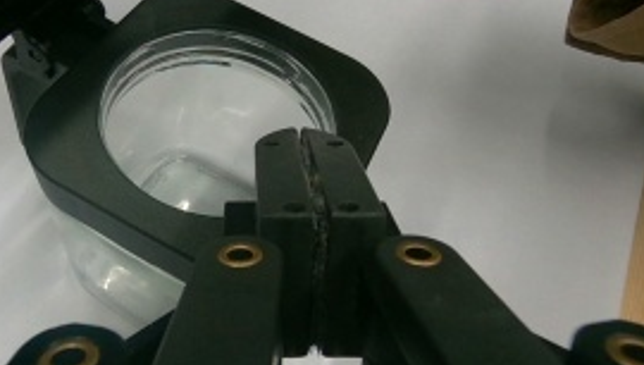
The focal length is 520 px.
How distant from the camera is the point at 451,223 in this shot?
0.755 ft

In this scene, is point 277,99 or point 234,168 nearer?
point 277,99

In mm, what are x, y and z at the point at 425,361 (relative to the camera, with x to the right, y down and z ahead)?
(12, 21, 62)

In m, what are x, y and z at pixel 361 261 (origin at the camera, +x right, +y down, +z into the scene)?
(0.006, 0.012, 0.083)

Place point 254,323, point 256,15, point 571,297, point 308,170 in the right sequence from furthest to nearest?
point 571,297, point 256,15, point 308,170, point 254,323

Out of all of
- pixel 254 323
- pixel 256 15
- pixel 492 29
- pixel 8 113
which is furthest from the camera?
pixel 492 29

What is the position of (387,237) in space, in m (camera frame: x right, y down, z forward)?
(0.010, 0.009, 0.083)

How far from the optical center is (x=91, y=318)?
16.7 cm

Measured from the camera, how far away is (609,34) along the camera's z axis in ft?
0.672

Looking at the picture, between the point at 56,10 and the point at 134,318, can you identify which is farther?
the point at 134,318

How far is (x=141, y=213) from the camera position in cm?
10.5

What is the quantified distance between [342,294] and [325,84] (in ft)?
0.218

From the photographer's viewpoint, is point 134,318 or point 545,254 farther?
point 545,254

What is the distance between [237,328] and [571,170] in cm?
24.4

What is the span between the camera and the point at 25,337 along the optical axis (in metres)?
0.158

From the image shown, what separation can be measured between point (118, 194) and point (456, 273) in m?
0.070

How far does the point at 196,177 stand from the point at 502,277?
13.2 cm

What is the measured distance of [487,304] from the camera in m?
0.068

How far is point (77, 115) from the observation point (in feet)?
0.370

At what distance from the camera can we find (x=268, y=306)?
6.5 centimetres

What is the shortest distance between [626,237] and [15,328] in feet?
0.842

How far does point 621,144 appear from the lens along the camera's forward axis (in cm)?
28.6

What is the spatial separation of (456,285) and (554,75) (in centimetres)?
26.6
